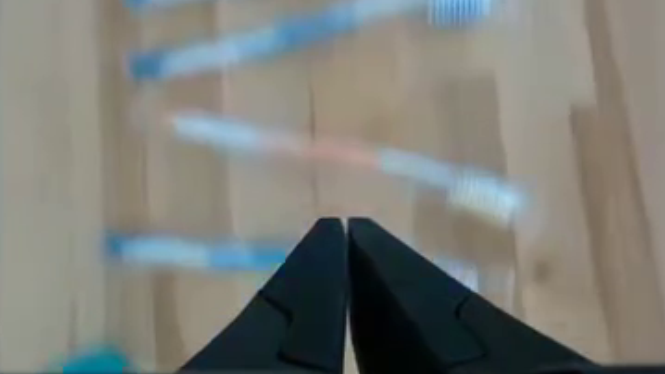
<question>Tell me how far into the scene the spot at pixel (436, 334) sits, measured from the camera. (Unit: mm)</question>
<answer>68 mm.</answer>
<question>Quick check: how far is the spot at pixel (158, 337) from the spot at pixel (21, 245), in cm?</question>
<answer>9.3 cm.</answer>
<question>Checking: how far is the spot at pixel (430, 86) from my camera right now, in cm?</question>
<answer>29.0 cm.</answer>
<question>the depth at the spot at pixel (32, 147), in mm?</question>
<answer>320 mm.</answer>
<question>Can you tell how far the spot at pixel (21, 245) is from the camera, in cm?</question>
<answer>31.8 cm.</answer>
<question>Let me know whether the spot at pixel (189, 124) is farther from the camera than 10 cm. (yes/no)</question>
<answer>Yes.</answer>
